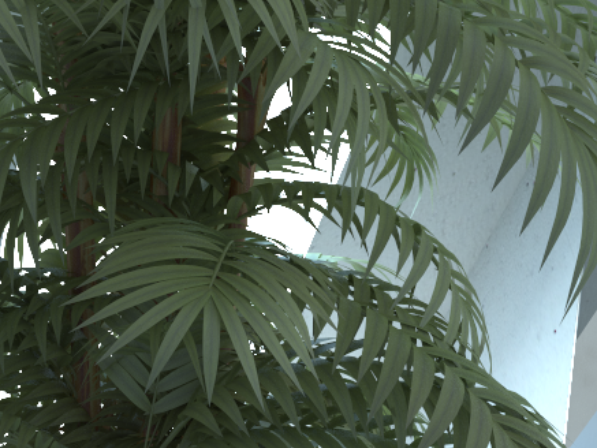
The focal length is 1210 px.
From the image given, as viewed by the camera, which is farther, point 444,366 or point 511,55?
point 444,366

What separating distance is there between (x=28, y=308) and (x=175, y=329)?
370 mm

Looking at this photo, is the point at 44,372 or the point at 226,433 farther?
the point at 44,372

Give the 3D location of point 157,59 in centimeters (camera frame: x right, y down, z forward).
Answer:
(-12, -14, 105)

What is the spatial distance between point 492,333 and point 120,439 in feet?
5.50

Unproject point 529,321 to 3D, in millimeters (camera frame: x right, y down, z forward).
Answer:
(499, 212, 2636)

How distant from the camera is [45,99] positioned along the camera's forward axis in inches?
42.5

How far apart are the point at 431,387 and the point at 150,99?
355mm

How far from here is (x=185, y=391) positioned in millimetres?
1105

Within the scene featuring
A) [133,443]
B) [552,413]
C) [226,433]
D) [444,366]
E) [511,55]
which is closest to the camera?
[511,55]

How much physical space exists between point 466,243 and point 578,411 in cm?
50

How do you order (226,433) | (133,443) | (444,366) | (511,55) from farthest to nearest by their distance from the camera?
1. (133,443)
2. (226,433)
3. (444,366)
4. (511,55)

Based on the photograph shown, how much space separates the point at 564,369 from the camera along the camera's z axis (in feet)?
8.26

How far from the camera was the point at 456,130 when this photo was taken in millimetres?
2521

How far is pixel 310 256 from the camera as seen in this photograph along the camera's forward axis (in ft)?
4.59

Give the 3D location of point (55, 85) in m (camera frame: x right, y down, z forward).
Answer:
(-0.22, -0.13, 1.12)

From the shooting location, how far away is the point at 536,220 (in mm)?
2627

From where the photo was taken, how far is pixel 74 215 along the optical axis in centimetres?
100

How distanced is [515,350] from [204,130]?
5.43ft

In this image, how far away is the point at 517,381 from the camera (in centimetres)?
267

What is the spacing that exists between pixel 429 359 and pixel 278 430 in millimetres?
162

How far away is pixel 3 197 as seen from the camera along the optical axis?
1050 millimetres

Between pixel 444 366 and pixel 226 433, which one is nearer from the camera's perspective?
pixel 444 366
